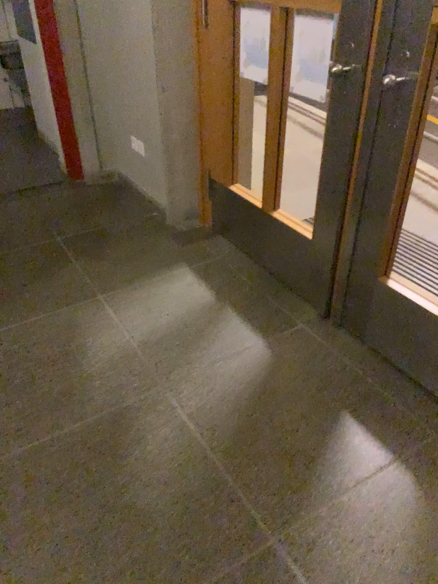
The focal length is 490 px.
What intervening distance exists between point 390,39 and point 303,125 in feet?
9.07

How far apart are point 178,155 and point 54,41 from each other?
3.54 feet

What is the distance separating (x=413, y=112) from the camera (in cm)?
149

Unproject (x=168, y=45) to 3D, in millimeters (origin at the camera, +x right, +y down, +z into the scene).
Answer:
(-246, -1198, 2432)

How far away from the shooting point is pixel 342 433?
1.65 meters

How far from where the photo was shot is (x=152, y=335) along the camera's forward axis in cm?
208

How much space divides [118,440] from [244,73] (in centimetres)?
163

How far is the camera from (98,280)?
244cm

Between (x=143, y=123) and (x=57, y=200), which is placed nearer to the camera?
(x=143, y=123)

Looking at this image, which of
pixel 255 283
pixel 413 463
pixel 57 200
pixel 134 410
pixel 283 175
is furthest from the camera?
pixel 283 175

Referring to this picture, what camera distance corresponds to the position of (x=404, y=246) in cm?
188

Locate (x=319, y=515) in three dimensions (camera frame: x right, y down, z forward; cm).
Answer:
(29, 66, 140)

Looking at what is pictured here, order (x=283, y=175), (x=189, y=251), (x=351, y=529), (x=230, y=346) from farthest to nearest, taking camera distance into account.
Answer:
(x=283, y=175), (x=189, y=251), (x=230, y=346), (x=351, y=529)

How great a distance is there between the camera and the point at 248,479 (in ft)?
4.96

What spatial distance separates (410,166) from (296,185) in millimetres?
2010

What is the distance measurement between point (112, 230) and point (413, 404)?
1909 mm

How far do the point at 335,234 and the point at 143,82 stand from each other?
1.43 metres

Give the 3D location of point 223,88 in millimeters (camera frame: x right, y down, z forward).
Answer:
(26, -936, 2318)

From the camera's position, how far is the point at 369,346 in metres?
1.98

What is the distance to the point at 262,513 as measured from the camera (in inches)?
55.7

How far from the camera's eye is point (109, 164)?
11.6ft

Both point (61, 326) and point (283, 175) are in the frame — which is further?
point (283, 175)

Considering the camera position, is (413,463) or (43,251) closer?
(413,463)
